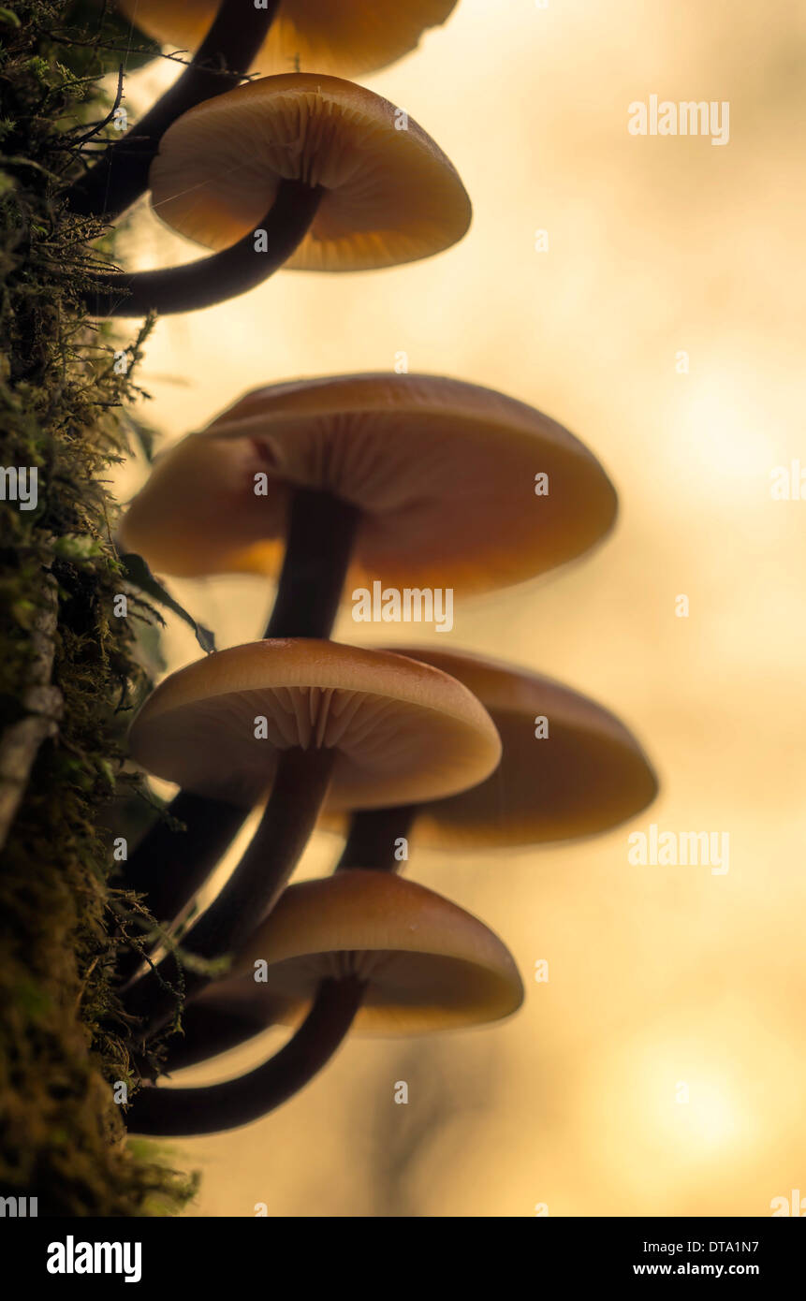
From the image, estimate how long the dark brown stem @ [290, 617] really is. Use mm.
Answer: 53 mm end to end.
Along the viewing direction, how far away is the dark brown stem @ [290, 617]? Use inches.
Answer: That's 4.9 in.
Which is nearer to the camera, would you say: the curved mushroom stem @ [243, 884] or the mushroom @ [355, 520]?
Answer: The closer one is the curved mushroom stem.
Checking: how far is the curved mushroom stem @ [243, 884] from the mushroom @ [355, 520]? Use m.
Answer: approx 0.044 m
